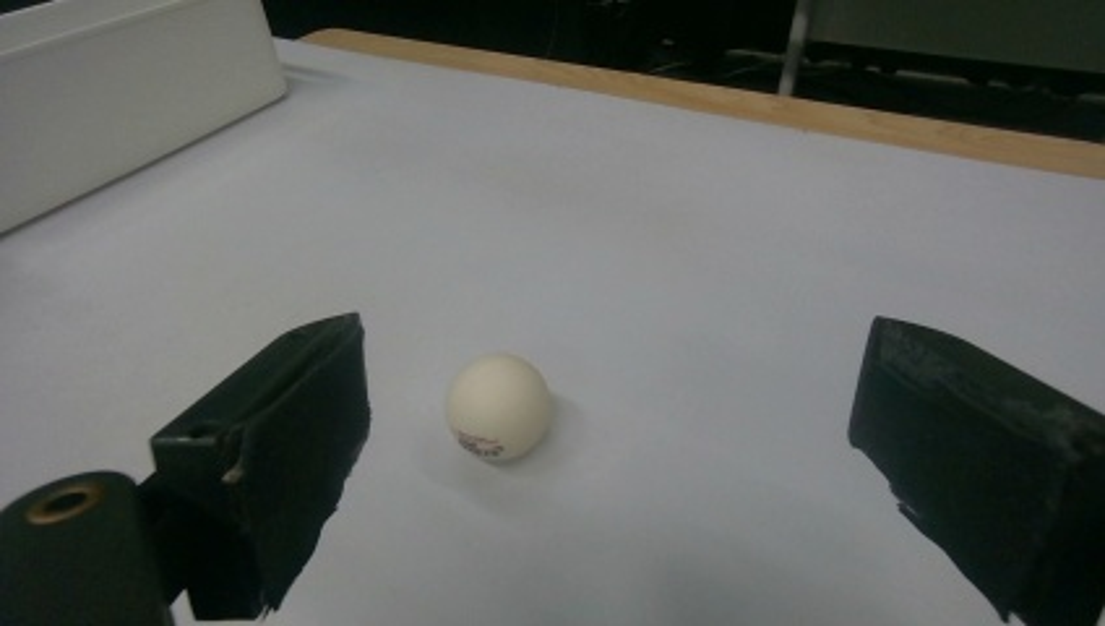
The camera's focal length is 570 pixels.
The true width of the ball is four centimetres.
